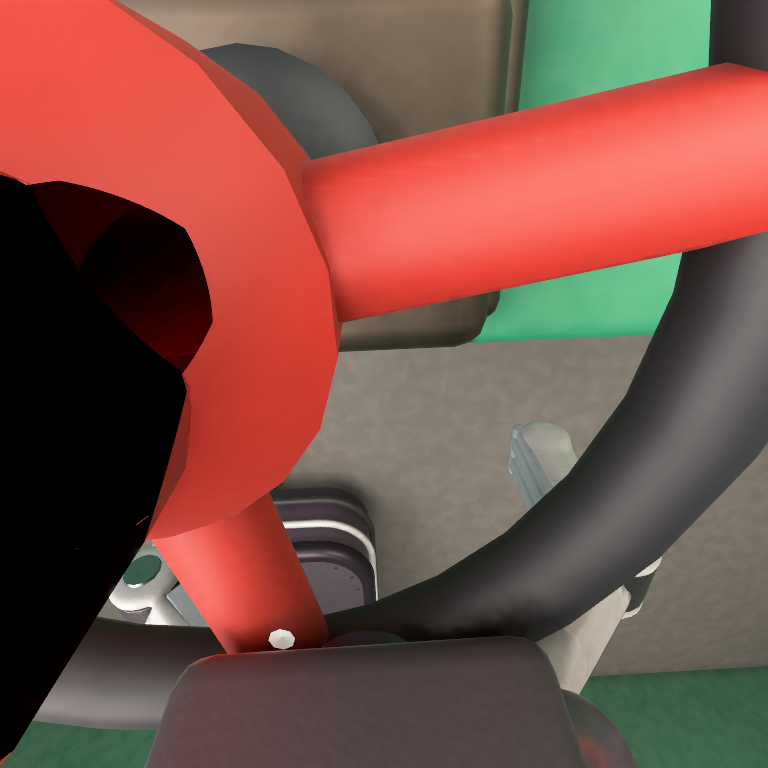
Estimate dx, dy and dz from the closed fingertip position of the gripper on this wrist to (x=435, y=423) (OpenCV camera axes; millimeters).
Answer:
(137, 85, 1022)

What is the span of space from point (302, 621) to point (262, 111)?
4.3 centimetres

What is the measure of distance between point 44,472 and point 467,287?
2.4 centimetres

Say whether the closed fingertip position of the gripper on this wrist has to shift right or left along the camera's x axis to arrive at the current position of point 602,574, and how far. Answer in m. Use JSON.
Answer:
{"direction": "right", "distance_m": 0.019}

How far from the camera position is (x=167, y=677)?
0.05 m

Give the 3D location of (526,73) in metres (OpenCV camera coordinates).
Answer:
(0.045, -0.098, 0.136)

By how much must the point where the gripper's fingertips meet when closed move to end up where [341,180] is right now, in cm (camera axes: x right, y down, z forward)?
(-0.1, -3.0, -9.6)

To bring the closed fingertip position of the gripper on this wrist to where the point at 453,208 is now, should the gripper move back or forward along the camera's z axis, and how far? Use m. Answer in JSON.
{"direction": "back", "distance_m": 0.096}

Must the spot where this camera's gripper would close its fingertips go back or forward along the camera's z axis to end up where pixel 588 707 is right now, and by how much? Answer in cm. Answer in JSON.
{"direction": "back", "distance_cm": 6.8}

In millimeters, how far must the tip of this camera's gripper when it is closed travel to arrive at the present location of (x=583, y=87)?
133

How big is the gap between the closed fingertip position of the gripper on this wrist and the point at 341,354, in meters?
0.93

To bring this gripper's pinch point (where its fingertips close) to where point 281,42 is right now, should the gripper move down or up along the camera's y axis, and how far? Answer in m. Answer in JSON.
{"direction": "up", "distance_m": 0.075}

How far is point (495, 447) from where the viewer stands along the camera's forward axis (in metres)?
1.19

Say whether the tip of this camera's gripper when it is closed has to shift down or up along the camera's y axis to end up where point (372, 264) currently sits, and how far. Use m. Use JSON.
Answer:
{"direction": "up", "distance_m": 0.026}

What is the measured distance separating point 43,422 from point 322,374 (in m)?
0.01

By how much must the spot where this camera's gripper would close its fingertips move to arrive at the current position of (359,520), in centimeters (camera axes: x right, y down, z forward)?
(-6.3, 34.0, 101.8)

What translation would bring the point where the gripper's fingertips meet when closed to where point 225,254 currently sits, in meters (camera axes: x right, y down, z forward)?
(-0.006, -0.025, -0.100)

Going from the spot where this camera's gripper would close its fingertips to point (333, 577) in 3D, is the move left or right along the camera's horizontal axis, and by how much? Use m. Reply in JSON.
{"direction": "left", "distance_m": 0.117}

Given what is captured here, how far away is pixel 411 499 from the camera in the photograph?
126.7 centimetres

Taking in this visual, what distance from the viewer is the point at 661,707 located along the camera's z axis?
65.58 inches
